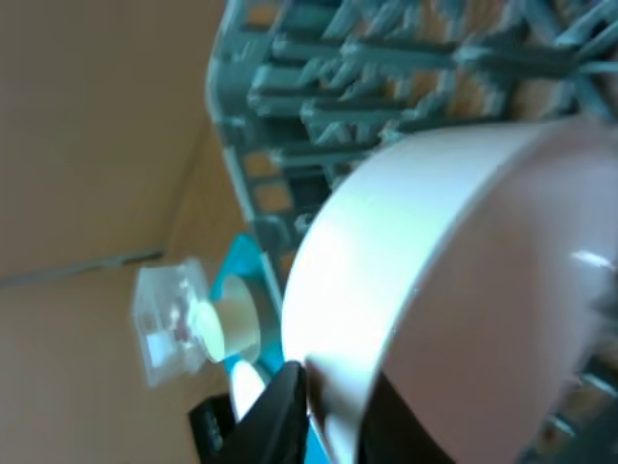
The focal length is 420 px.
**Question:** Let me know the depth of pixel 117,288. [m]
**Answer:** 1.161 m

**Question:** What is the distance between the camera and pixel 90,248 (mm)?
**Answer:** 961 mm

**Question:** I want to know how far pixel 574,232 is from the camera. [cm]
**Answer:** 13.4 cm

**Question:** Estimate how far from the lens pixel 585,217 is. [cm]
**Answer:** 12.9 cm

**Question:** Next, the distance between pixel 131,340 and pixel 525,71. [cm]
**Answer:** 116.3 cm

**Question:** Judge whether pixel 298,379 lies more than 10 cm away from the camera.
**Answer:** No

